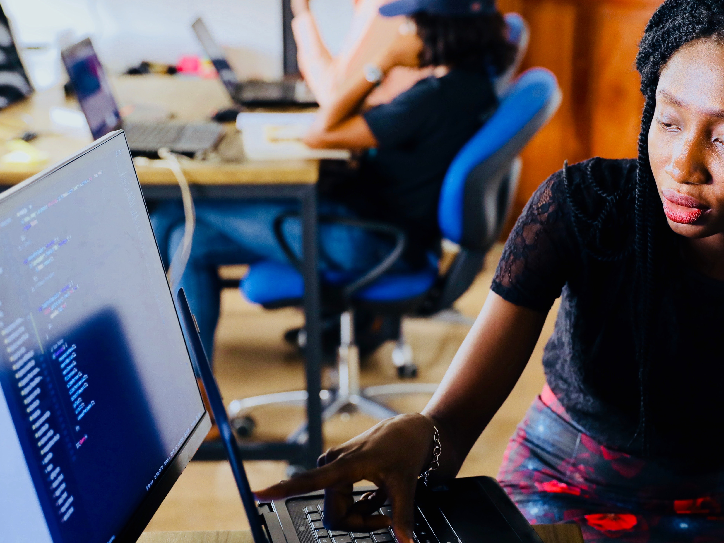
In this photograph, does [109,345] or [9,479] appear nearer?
[9,479]

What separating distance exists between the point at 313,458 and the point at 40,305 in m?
1.75

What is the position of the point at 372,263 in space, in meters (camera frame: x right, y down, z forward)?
(0.03, -0.02, 2.37)

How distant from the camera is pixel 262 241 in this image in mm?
2365

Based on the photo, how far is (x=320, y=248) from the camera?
2.38 meters

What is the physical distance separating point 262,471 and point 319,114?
84 cm

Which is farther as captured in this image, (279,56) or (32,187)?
(279,56)

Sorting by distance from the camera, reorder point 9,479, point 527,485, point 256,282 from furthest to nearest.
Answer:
point 256,282 → point 527,485 → point 9,479

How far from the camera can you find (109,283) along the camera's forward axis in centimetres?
83

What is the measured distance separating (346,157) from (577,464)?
1.24 m

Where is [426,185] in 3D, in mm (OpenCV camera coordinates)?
(149, -196, 2393)

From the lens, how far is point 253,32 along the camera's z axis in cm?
418

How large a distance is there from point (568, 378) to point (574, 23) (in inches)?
107

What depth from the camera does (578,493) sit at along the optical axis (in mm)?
1274

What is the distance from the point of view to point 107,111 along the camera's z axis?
2453 mm

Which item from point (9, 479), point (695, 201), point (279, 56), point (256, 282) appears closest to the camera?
point (9, 479)

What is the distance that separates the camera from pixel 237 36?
4191 mm

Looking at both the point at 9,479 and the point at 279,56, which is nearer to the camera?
the point at 9,479

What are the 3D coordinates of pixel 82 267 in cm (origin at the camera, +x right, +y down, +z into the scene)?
(-21, 0, 79)

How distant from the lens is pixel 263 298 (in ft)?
7.62

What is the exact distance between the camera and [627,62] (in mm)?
3609

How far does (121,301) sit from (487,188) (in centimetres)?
152

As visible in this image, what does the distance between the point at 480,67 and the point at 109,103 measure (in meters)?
0.87
